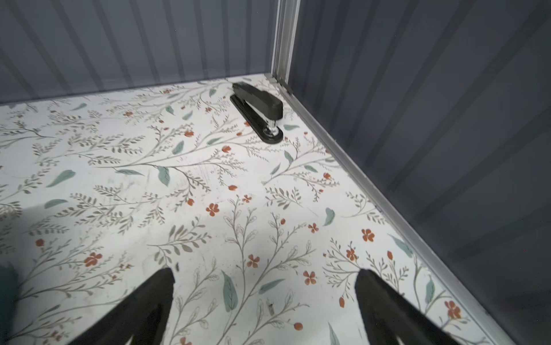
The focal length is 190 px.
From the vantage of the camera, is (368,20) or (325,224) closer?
(325,224)

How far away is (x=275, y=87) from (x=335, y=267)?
0.404 meters

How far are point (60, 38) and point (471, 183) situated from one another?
641mm

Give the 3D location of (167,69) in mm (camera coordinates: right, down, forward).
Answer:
(-221, -206, 429)

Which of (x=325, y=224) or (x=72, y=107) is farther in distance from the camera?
(x=72, y=107)

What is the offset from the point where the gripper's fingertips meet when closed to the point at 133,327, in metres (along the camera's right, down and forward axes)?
(-0.048, 0.002, -0.026)

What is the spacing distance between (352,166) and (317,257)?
17.4cm

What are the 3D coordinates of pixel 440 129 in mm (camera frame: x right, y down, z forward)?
(210, -45, 233)

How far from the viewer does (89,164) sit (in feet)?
0.923

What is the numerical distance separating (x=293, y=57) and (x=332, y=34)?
0.140 meters

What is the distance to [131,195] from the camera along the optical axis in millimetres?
256

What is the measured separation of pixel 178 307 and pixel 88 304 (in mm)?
81

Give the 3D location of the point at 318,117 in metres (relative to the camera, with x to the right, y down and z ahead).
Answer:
(0.117, -0.109, 0.437)

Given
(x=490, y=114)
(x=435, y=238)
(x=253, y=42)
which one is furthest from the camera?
(x=253, y=42)

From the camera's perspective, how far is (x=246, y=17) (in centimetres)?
42.2

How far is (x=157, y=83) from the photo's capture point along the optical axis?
441 millimetres

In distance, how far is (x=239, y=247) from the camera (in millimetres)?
225

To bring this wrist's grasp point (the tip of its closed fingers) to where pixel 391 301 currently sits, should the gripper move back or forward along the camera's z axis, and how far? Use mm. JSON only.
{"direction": "back", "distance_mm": 26}

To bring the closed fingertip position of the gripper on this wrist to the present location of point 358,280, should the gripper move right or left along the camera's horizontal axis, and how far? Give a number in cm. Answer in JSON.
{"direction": "right", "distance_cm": 4.4}

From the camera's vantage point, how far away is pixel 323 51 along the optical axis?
1.269 ft

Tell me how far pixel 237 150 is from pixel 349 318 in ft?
0.825

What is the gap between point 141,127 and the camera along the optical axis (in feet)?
1.126

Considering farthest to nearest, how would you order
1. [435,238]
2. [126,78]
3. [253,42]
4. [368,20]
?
1. [253,42]
2. [126,78]
3. [368,20]
4. [435,238]

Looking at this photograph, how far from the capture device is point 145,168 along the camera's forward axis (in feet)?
0.938

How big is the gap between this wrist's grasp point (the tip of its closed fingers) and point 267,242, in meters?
0.140

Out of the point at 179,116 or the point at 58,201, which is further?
the point at 179,116

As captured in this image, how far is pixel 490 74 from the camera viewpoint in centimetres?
18.7
